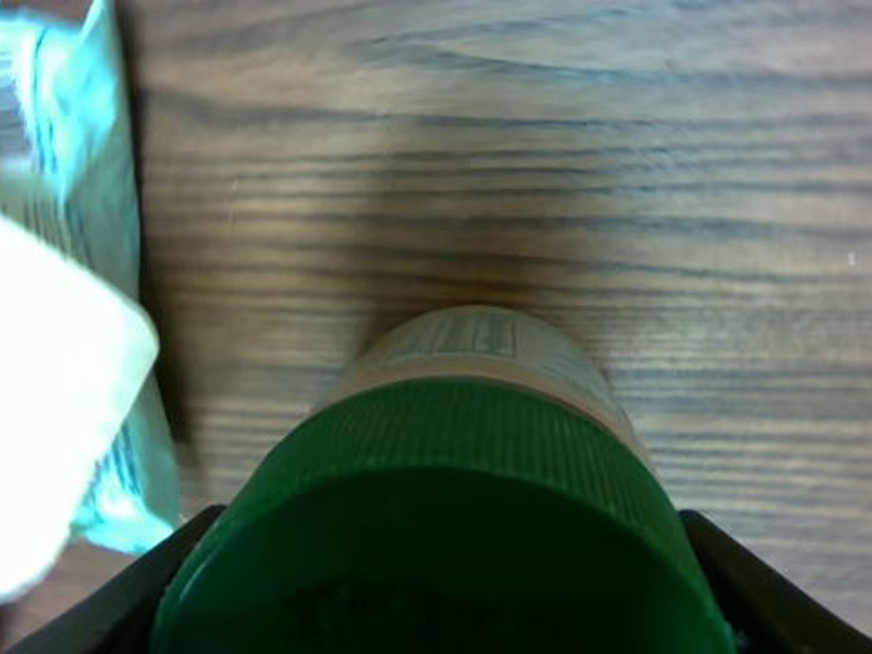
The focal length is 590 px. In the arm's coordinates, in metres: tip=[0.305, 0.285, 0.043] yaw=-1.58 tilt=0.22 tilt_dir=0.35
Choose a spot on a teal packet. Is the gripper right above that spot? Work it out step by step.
Teal packet: at (8, 89)
Going straight down, the gripper lands at: (482, 419)
Gap right in the picture ≈ -0.095 m
Gap up in the picture ≈ 0.075 m
Picture right, in the arm's axes = (cos(yaw), sin(yaw)) = (cos(-1.58), sin(-1.58)) = (-0.009, -1.000)
Picture up, in the arm's axes = (-sin(yaw), cos(yaw)) = (1.000, -0.009)
Move = gap right * picture right + gap up * picture up = -0.095 * (-0.009, -1.000) + 0.075 * (1.000, -0.009) = (0.076, 0.094) m
Target = tip + move = (0.305, 0.285) + (0.076, 0.094) = (0.381, 0.379) m
Distance to move = sqrt(0.076^2 + 0.094^2) = 0.121 m
Lined up (within 0.02 m)? 0.121 >= 0.02, so no
